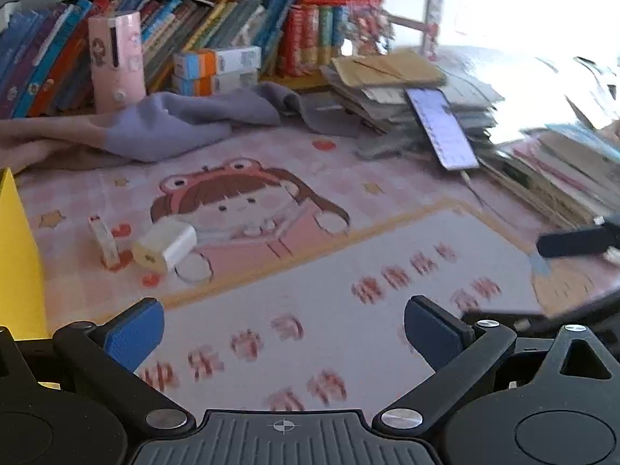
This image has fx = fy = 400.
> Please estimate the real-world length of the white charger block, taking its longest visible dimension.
6.2 cm
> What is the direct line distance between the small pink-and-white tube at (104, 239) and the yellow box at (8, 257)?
12.0 cm
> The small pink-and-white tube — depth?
35.2 cm
